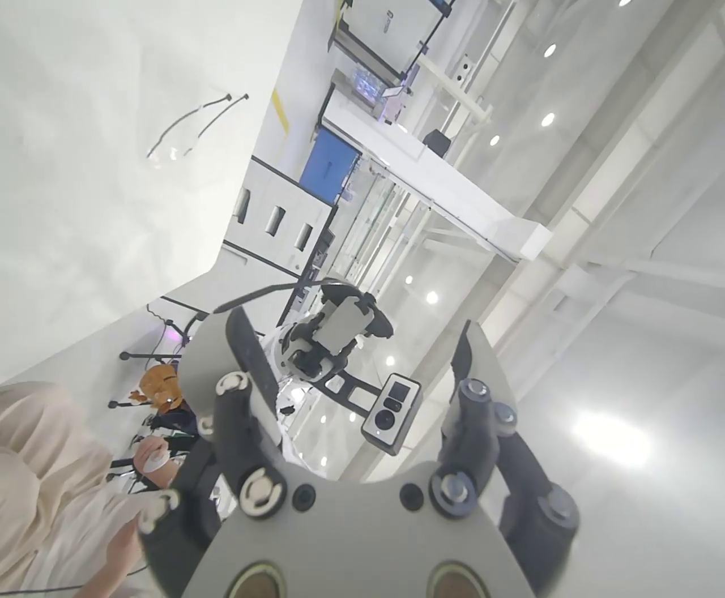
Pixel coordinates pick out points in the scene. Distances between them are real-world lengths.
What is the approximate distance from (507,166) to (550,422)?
3953 millimetres

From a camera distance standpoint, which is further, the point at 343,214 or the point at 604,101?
the point at 343,214

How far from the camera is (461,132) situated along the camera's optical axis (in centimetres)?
456.4

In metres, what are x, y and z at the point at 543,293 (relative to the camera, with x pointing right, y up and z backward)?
(2.789, 0.346, -3.830)

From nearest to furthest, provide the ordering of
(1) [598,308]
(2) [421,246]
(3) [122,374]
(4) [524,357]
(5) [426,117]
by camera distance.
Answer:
(3) [122,374] → (1) [598,308] → (4) [524,357] → (5) [426,117] → (2) [421,246]

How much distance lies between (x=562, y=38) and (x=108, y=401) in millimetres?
7606

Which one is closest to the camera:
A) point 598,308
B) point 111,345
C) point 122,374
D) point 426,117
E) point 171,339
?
point 111,345

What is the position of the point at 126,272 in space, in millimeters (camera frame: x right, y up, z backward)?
(-266, 49, -287)

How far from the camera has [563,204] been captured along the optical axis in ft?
11.427

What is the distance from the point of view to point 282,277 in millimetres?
1125

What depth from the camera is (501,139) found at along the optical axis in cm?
439.1

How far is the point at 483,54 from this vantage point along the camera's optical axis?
418.1cm

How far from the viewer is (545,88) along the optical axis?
394.0 cm

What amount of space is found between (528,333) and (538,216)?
174.3 cm

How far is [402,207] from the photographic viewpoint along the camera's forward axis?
17.285 feet

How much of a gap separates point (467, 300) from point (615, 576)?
370.9cm

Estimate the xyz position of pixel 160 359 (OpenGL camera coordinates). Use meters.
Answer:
(-1.926, -0.423, -2.455)

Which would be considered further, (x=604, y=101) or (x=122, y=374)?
(x=604, y=101)

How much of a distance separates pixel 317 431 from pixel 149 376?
15.558ft

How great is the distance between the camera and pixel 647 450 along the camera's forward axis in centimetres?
259.8

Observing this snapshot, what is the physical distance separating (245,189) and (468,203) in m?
3.627

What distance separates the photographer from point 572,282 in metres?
3.528

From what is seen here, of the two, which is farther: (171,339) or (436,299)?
(436,299)
